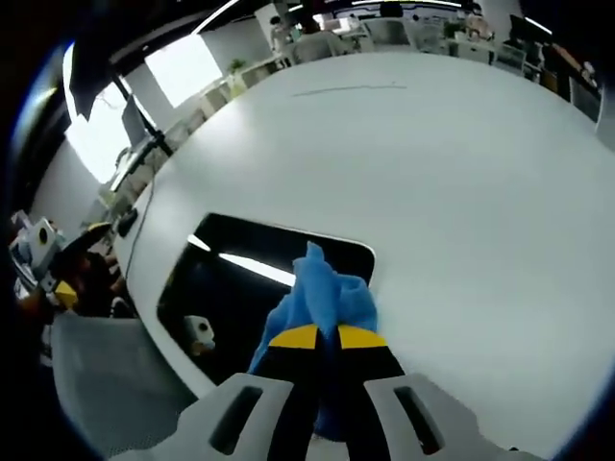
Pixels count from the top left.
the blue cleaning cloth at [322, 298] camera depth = 11.3 cm
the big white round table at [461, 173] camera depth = 16.6 cm
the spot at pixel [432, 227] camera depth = 14.8 cm
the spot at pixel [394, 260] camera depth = 14.5 cm
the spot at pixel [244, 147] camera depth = 33.3 cm
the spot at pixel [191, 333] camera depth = 15.6 cm
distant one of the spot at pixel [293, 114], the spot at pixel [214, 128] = The spot at pixel [214, 128]
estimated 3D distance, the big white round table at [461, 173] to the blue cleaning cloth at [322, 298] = 18.6 cm
